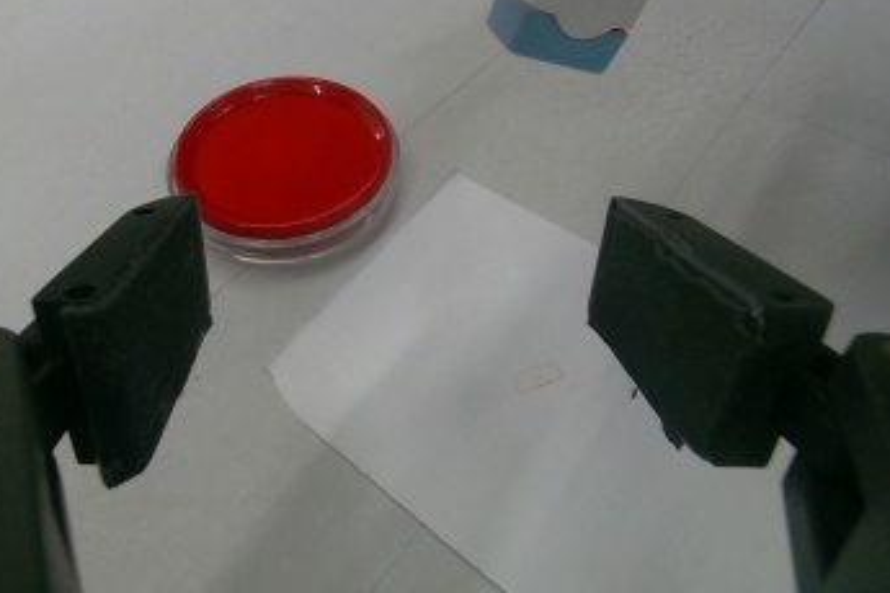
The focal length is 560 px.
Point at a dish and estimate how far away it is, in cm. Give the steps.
Position in the image: (282, 166)
Opposite edges: (168, 168), (393, 168)
Size in pixels = 393 - 168 = 225 px
Physical size ~ 7.5 cm
Depth = focal length * physical size / size in pixels = 560 * 7.5 / 225 = 18.7 cm
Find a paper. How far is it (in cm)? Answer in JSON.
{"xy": [537, 400], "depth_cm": 15.5}
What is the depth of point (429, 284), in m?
0.177
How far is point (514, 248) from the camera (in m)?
0.184
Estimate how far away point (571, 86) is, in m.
0.229
